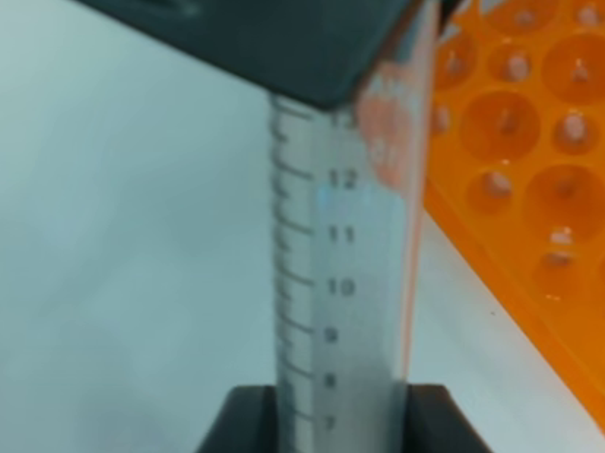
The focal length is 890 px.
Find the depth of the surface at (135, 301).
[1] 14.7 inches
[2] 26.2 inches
1

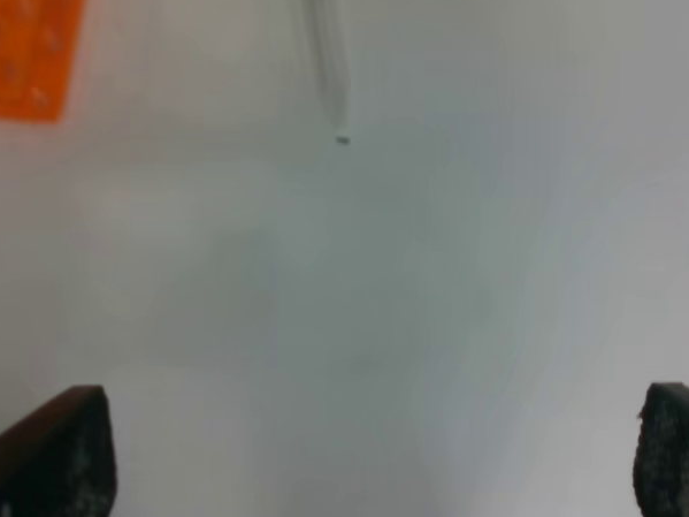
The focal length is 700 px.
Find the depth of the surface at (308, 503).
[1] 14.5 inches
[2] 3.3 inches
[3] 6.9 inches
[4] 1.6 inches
1

